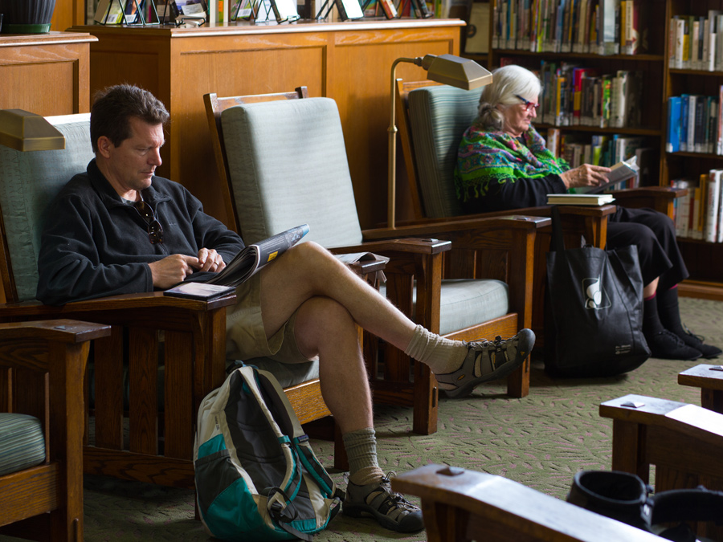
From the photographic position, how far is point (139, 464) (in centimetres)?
415

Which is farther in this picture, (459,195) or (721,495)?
(459,195)

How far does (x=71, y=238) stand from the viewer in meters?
4.11

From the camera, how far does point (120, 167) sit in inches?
172

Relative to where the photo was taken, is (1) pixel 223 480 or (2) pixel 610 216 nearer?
(1) pixel 223 480

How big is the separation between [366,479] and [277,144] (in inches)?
62.4

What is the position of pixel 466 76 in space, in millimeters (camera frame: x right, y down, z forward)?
(329, -610, 5527)

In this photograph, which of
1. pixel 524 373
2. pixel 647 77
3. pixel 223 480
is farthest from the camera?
pixel 647 77

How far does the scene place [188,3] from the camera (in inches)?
232

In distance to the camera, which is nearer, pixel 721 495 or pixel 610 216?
pixel 721 495

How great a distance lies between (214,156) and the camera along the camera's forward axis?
577 centimetres

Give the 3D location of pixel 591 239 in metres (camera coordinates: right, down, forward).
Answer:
(0.83, -0.11, 6.33)

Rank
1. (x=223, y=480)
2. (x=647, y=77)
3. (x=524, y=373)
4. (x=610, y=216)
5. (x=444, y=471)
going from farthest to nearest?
(x=647, y=77)
(x=610, y=216)
(x=524, y=373)
(x=223, y=480)
(x=444, y=471)

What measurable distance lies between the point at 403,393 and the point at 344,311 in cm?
119

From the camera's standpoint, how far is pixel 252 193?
5.33 m

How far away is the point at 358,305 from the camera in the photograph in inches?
169

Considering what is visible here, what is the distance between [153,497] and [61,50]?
4.31ft

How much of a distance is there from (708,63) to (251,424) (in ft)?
17.2

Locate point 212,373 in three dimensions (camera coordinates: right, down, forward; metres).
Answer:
(-0.33, 0.23, 3.93)

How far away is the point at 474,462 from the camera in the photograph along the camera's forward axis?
4.86 meters

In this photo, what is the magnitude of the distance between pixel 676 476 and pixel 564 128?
6.50 meters

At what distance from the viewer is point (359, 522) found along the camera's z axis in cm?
418

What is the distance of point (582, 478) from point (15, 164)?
2062mm
